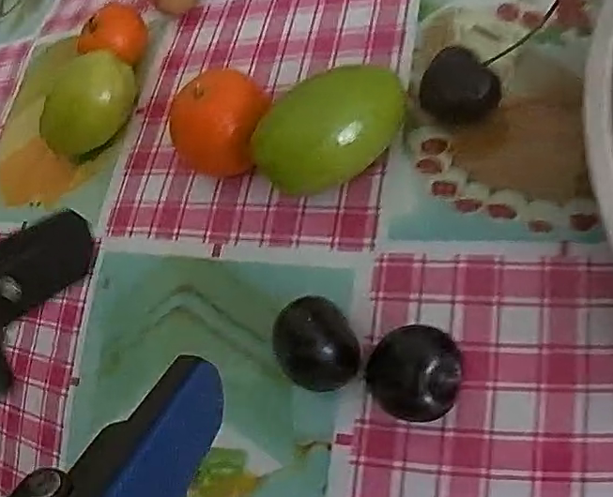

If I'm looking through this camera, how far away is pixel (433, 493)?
15.6 centimetres
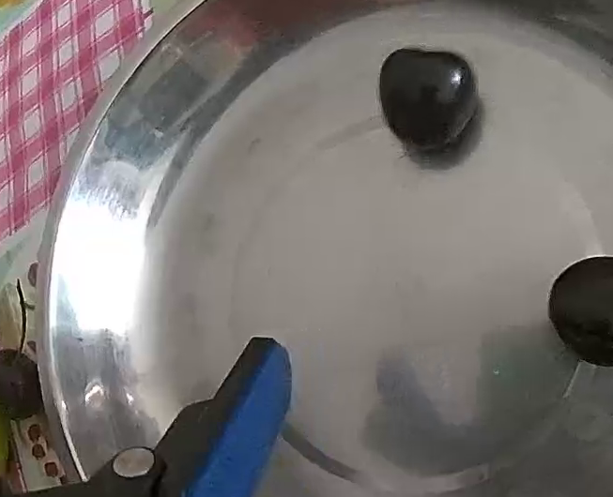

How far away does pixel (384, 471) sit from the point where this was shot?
15.7 centimetres
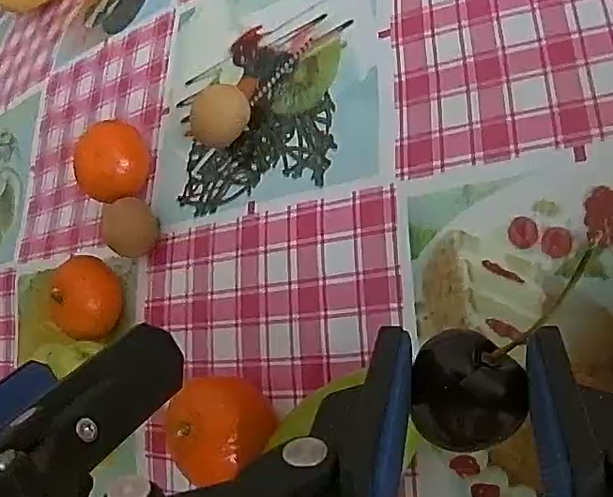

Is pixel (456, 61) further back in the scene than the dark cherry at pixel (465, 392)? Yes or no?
Yes
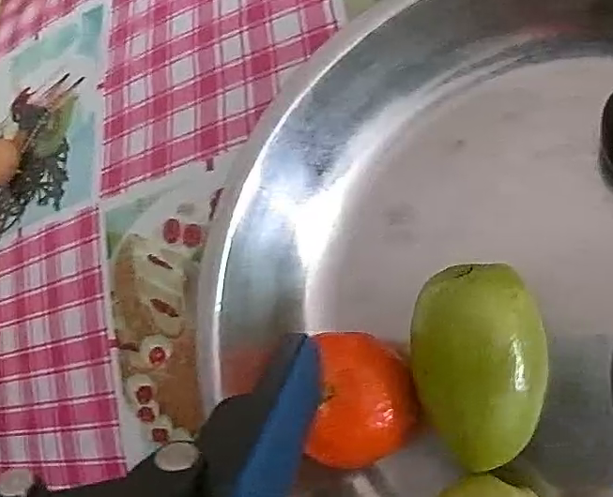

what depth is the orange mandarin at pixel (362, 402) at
14.9 centimetres
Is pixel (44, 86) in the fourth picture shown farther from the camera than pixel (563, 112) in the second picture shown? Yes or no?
Yes
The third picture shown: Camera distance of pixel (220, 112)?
22.4 centimetres
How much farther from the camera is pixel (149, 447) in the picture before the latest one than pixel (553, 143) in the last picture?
5.9 centimetres
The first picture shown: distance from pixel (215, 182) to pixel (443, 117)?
9.4 centimetres
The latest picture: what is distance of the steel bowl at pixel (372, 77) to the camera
18.1 centimetres
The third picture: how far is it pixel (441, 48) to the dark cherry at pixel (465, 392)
12.9 centimetres
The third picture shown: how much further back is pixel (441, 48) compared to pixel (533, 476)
4.7 centimetres
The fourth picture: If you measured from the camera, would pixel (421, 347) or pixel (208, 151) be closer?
Pixel (421, 347)
